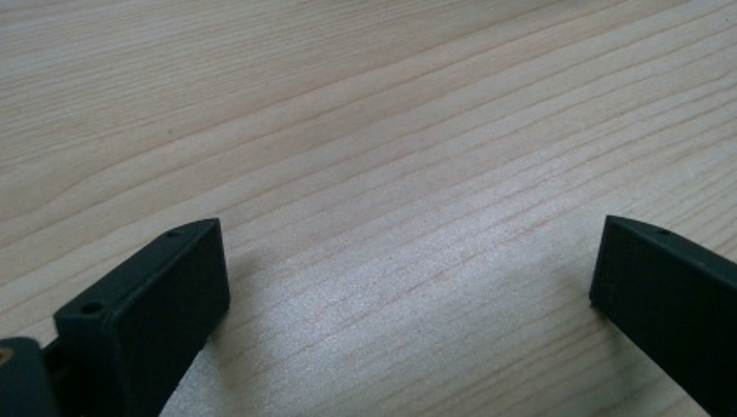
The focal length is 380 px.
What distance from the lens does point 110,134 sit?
163mm

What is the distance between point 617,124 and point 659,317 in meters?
0.11

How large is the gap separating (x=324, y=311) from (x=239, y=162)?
2.82 inches

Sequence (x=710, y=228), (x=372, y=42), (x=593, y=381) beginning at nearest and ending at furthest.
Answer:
(x=593, y=381) → (x=710, y=228) → (x=372, y=42)

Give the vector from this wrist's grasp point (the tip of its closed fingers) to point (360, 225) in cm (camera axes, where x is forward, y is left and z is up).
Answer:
(2.7, 1.3, 0.2)

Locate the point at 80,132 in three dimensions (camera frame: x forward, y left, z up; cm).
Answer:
(16.4, 12.6, 3.3)

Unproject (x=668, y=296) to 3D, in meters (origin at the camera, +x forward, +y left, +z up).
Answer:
(0.077, -0.062, -0.018)

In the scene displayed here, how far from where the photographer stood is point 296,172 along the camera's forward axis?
0.15m

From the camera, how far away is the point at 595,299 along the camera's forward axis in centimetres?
12.2

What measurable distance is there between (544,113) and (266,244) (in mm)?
129

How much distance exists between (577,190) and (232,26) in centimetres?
18.1

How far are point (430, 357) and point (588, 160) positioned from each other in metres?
0.10

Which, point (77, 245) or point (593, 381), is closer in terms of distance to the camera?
point (593, 381)

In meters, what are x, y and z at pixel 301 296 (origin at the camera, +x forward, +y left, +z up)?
(0.129, 0.023, -0.030)

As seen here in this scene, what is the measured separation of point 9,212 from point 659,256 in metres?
0.21

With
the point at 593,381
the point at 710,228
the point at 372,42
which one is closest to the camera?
the point at 593,381

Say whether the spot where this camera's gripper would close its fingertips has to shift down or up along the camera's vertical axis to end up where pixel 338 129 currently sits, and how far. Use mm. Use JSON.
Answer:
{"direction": "up", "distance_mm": 41}

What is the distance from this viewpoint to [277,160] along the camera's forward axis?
0.15 metres

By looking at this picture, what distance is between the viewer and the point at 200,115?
0.547ft

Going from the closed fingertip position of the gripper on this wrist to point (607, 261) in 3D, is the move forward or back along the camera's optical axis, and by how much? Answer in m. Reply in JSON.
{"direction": "back", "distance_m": 0.020}

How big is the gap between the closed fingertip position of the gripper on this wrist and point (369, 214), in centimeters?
3.1

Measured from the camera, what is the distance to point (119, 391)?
6.0cm

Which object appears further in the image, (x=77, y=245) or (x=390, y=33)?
(x=390, y=33)

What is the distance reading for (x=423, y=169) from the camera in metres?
0.15

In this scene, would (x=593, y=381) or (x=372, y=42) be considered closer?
(x=593, y=381)

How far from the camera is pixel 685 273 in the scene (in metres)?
0.07

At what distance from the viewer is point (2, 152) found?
160 millimetres
